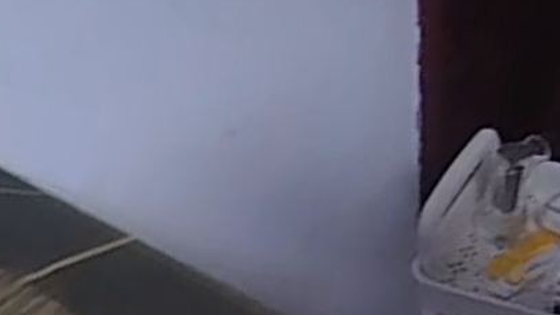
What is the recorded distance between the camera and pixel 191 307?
0.552 meters

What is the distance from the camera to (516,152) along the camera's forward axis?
2.943ft

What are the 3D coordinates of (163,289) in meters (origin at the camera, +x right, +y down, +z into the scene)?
(-0.071, 0.081, 0.570)

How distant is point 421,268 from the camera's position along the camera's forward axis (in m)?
0.899

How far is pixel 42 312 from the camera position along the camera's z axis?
557mm

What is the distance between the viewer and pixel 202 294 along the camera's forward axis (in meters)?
0.561

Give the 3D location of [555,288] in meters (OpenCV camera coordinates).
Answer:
(0.268, 0.127, 0.894)

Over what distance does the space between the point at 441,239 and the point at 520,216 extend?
3.49 inches

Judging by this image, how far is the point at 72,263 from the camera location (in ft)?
1.948

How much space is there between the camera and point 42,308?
1.837 ft

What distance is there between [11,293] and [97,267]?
0.174ft

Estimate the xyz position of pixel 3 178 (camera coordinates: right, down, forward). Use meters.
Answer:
(-0.200, 0.015, 0.680)

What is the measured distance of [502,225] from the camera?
0.988 m

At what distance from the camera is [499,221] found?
993 millimetres
